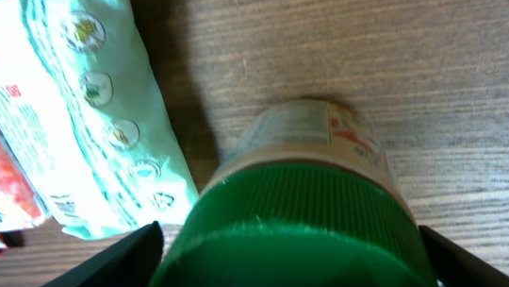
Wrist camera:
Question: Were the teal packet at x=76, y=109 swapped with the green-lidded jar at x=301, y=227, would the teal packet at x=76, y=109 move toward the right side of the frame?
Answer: yes

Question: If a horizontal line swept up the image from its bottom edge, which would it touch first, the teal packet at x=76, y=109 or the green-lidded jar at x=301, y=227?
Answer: the green-lidded jar

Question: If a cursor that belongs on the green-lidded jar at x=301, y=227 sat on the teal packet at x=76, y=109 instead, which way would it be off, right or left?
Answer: left

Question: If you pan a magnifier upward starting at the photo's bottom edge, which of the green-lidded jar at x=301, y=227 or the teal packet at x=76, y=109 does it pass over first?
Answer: the green-lidded jar

